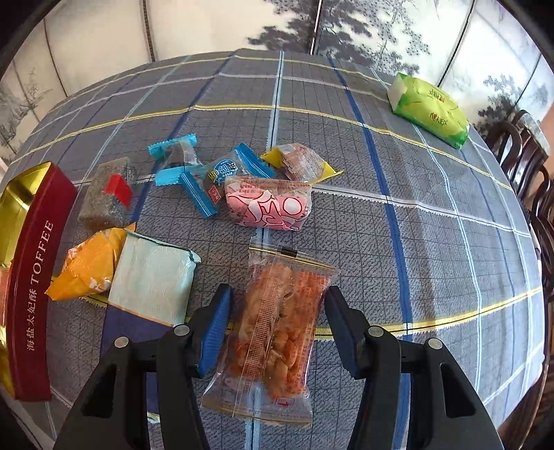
Which direction, right or left, gets the pink-white packet @ <270, 204> over to the green pack?

Right

in this photo, which way does the pale packet @ <152, 280> have to slide to end up at the green pack: right or left?

Right

Going from the grey block @ <110, 197> to the green pack @ <429, 107>, what are the camera-frame left/right, up/down and forward/back distances? Use cm. Roughly is fine.

34 cm right, 15 cm up, 9 cm forward

